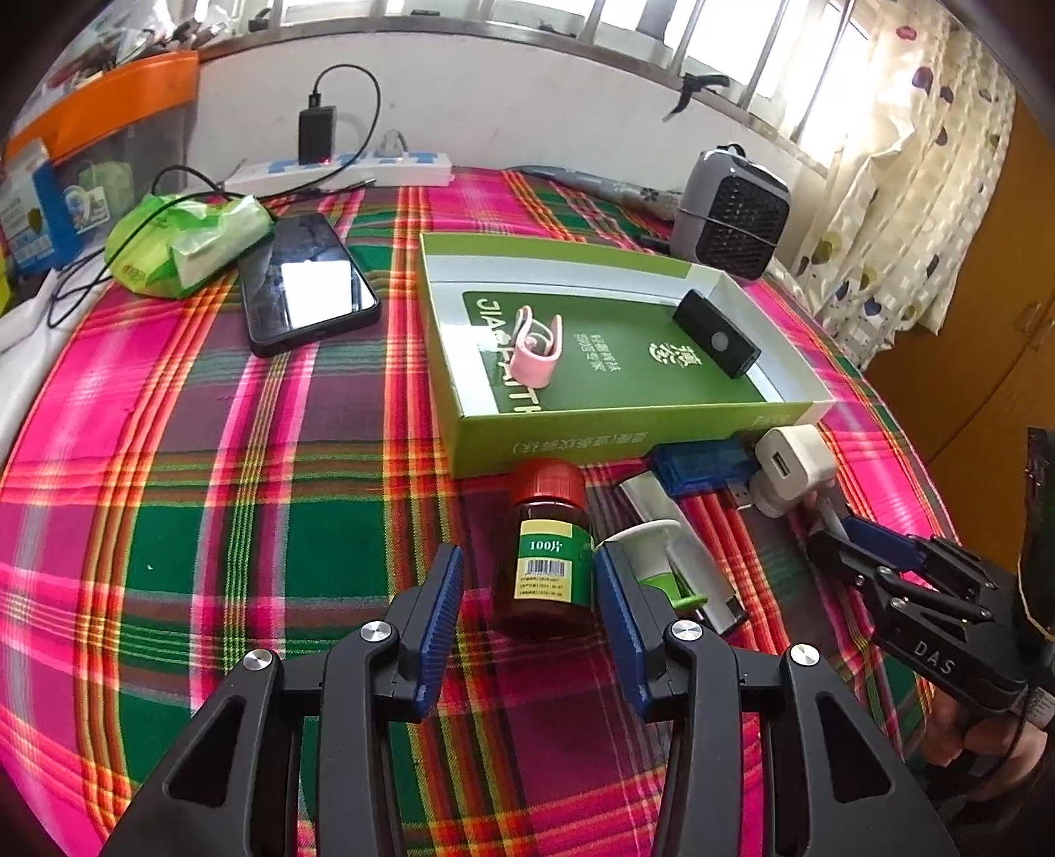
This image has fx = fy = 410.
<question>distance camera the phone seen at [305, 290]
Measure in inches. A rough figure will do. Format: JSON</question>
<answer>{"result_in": 8}</answer>
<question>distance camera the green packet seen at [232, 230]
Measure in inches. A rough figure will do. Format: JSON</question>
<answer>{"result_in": 7}</answer>
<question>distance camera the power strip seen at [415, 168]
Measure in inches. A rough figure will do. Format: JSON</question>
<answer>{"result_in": 13}</answer>
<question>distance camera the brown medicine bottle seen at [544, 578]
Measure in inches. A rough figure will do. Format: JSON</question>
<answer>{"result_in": 4}</answer>
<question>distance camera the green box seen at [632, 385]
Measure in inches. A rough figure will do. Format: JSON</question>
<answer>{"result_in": 8}</answer>
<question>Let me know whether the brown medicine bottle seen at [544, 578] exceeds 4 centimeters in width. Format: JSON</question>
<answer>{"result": false}</answer>
